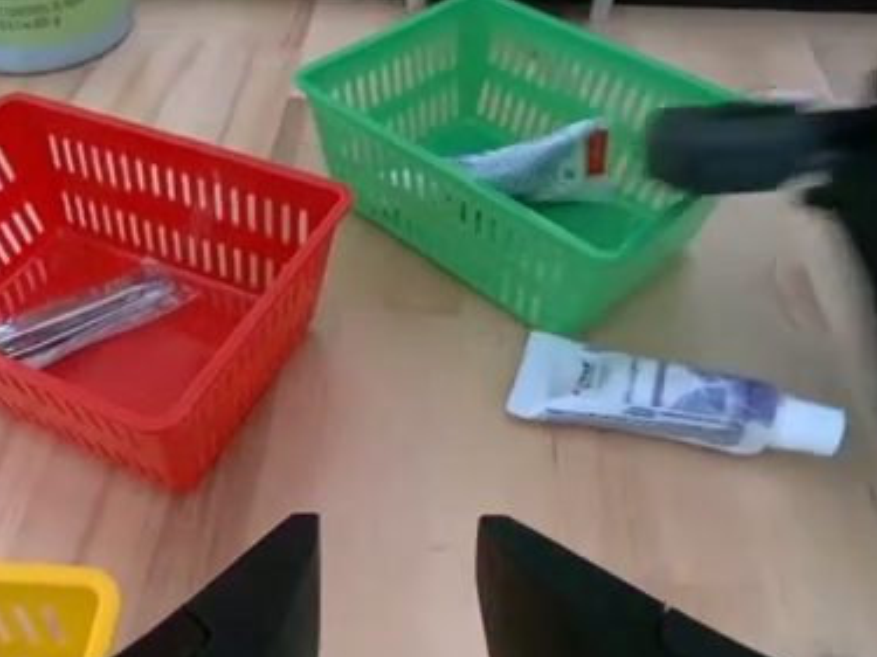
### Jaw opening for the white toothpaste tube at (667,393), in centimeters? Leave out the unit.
2.4

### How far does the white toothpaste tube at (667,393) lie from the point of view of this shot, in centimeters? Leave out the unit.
24.8

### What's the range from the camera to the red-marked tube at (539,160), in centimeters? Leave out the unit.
30.8

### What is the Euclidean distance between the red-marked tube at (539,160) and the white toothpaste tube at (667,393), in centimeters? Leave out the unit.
11.8

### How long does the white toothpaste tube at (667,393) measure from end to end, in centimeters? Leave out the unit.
10.4

